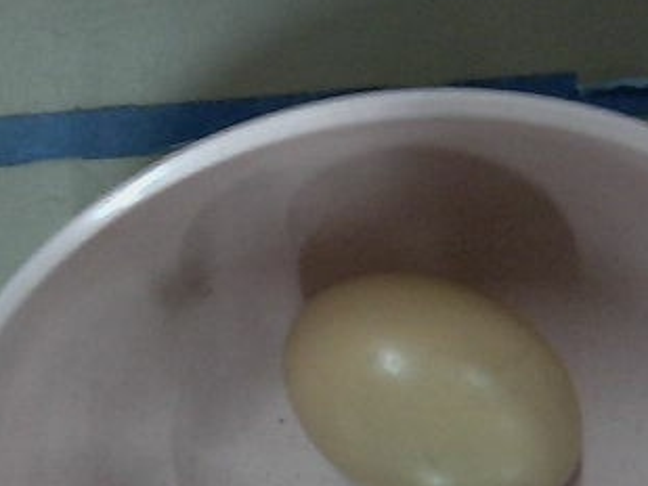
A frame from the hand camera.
(1) What distance is the spot at (191, 252) from the camera at? Tell me briefly.
Solution: Somewhere near 18.3 cm.
(2) Okay, the spot at (17, 350) versus the spot at (45, 221): which one's closer to the camera? Tell me briefly.
Solution: The nearer one is the spot at (17, 350).
(3) Straight-line distance, the spot at (17, 350) to the spot at (45, 221)? Tell me briefly.
Solution: Estimated: 5.9 cm.
(4) In this picture, how far from the camera is the spot at (76, 156)? Tell me briefly.
Solution: It's roughly 19.2 cm from the lens.
(5) Where along the depth axis is the spot at (642, 80), counting from the camera? Tell me briefly.
Solution: It's 18.9 cm away.
(6) How distant is the spot at (642, 80) from the spot at (91, 434)? Tell me briefly.
Solution: About 12.5 cm, straight-line.
